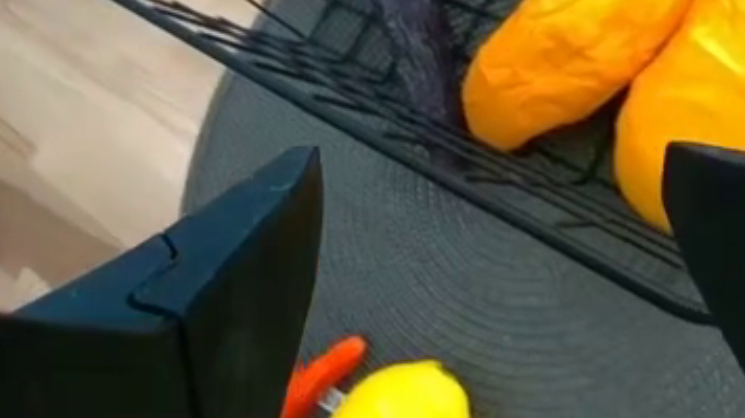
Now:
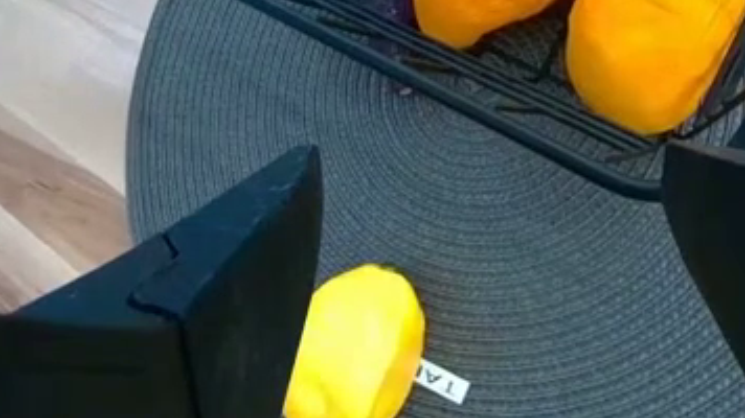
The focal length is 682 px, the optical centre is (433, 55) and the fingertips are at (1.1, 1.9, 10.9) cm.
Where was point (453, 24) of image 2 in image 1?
[501, 127]
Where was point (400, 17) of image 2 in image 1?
[449, 118]
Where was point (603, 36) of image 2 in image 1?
[649, 142]
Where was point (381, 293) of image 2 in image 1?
[430, 395]
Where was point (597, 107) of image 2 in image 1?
[643, 212]
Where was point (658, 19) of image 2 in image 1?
[704, 127]
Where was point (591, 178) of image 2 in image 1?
[639, 293]
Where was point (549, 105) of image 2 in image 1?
[597, 213]
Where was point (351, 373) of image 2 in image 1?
out of view
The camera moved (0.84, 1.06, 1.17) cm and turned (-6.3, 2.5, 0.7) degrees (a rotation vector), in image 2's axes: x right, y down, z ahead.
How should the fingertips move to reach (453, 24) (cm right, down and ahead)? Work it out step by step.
Match in image 1: (501, 127)
Lens distortion: small
Without the rotation = (501, 127) rotated by (6.3, -2.5, -0.7) degrees = (471, 51)
Parallax in y = 51 - 24 = 27 px
Pixels from centre = 51 - 55 = -4 px
Depth = (focal length · move down - pixels from centre · move ahead) / parallax = (682 · 1.06 - (-4) · 1.17) / 27 = (722.92 - (-4.68)) / 27 = 727.6 / 27 = 26.9 cm
Right of the camera = (x - centre x) · depth / focal length = (453 - 433) · 26.9 / 682 = 0.8 cm
Down from the camera = (y - centre y) · depth / focal length = (24 - 55) · 26.9 / 682 = -1.2 cm
Offset = (right, down, depth) - fingertips = (0.8, -1.2, 26.9) - (1.1, 1.9, 10.9) = (-0.3, -3.1, 16.0) cm
Between the fingers? no
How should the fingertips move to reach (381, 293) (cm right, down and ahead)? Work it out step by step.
Match in image 1: (430, 395)
Lens distortion: small
Without the rotation = (430, 395) rotated by (6.3, -2.5, -0.7) degrees = (405, 306)
Parallax in x = 405 - 381 = 24 px
Pixels from centre = 405 - 433 = -28 px
Depth = (focal length · move right - pixels from centre · move ahead) / parallax = (682 · 0.84 - (-28) · 1.17) / 24 = (572.88 - (-32.76)) / 24 = 605.64 / 24 = 25.2 cm
Right of the camera = (x - centre x) · depth / focal length = (381 - 433) · 25.2 / 682 = -1.9 cm
Down from the camera = (y - centre y) · depth / focal length = (293 - 55) · 25.2 / 682 = 8.8 cm
Offset = (right, down, depth) - fingertips = (-1.9, 8.8, 25.2) - (1.1, 1.9, 10.9) = (-3.0, 6.9, 14.3) cm
Between the fingers? no
